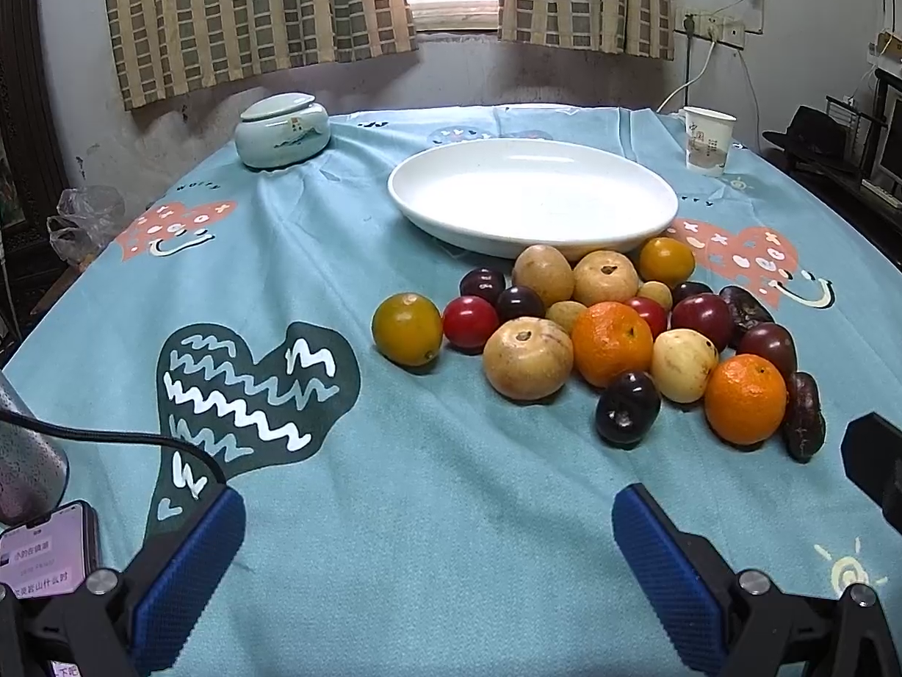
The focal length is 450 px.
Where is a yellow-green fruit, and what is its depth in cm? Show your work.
Location: (408, 329)
Endpoints: (407, 292), (407, 367)
Size in the image = 367 - 292 = 75 px
True size ~ 4.1 cm
Depth = focal length * true size / size in the image = 450 * 4.1 / 75 = 24.6 cm
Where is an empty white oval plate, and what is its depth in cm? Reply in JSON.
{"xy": [531, 197], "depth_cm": 40.2}
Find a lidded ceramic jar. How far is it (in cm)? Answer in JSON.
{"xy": [283, 131], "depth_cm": 51.9}
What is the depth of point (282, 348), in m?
0.27
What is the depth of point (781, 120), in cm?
96.8
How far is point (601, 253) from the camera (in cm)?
27.5
